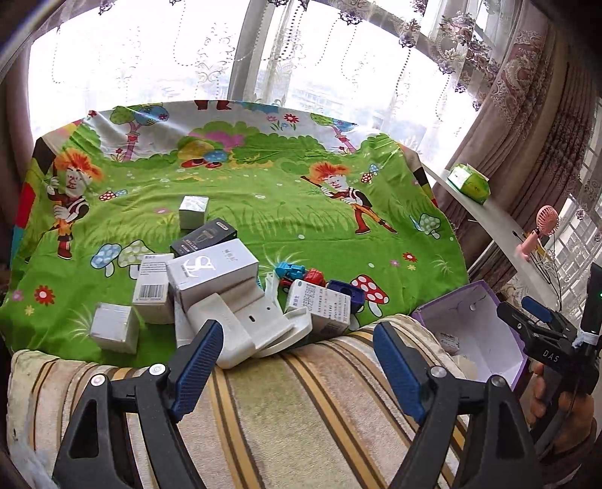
<question>Depth to the striped cushion at (263, 395), please. A rough figure will do.</question>
<answer>Around 6 inches</answer>
<question>Estimate the distance from the camera to pixel (358, 349). A rough figure will do.</question>
<answer>Around 8 inches</answer>
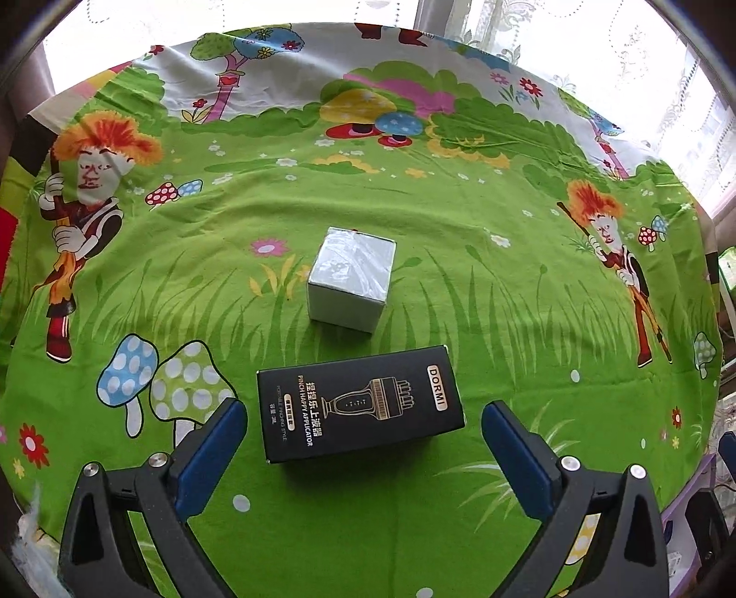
<question>Depth to the green cartoon cloth at (460, 529), please. A rough figure will do.</question>
<answer>Around 5 inches</answer>
<question>Estimate the distance from the camera to pixel (451, 424). A rough figure will do.</question>
<answer>Around 4 inches</answer>
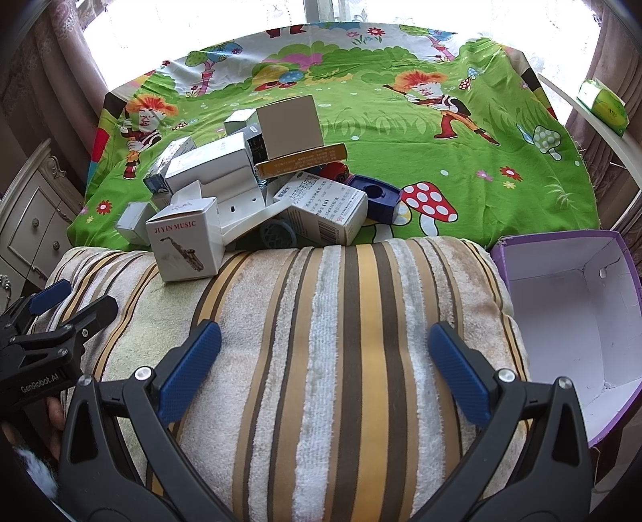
<question>Depth to the saxophone box at (187, 245), please. A rough figure will do.</question>
<answer>Around 5 inches</answer>
<question>Estimate the distance from the camera to the striped towel at (341, 341). A rough figure will do.</question>
<answer>Around 4 inches</answer>
